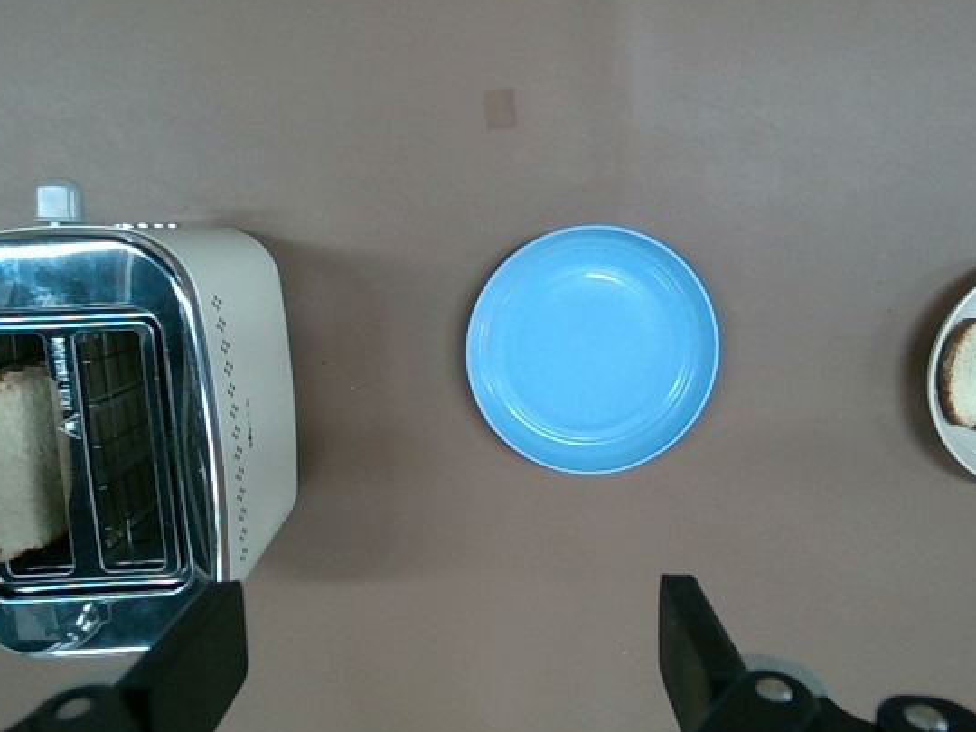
Which direction, right or left, would the toaster travel in this view if relocated to the gripper's other side?
=> right
Gripper's trailing side when heading for the toaster, camera view: left or right?
=> right
